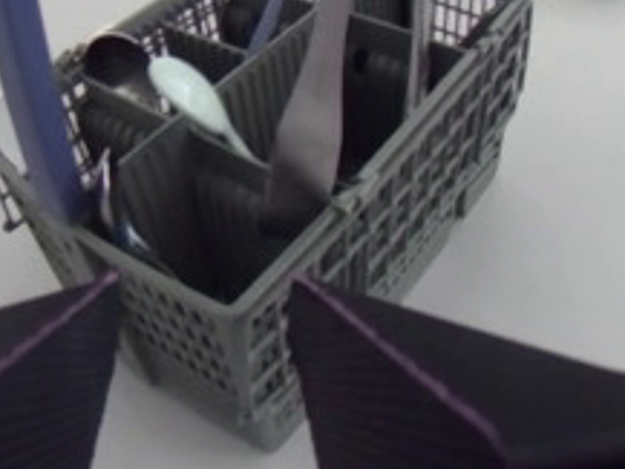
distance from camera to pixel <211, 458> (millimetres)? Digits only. 269
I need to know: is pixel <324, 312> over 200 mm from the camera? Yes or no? no
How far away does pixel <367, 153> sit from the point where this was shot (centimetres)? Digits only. 33.6
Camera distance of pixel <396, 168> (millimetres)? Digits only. 226
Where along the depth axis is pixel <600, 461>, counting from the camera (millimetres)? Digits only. 40
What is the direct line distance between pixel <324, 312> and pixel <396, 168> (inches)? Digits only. 5.3
